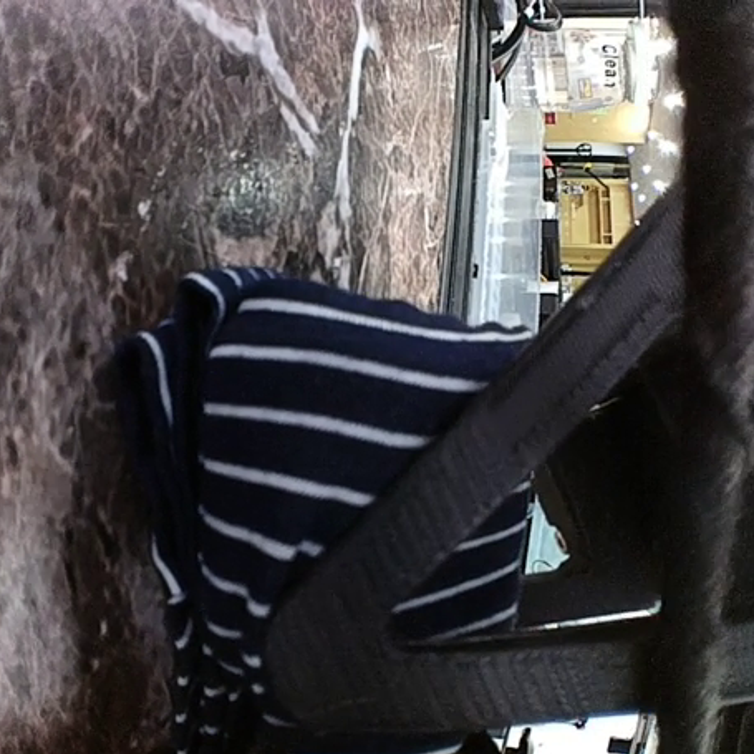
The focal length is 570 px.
From the hand camera's perspective, the striped underwear is offset from the gripper centerline by 2.4 inches up.
Centering the tool tip on the striped underwear calls for a sideways translation of 0.4 inches left.
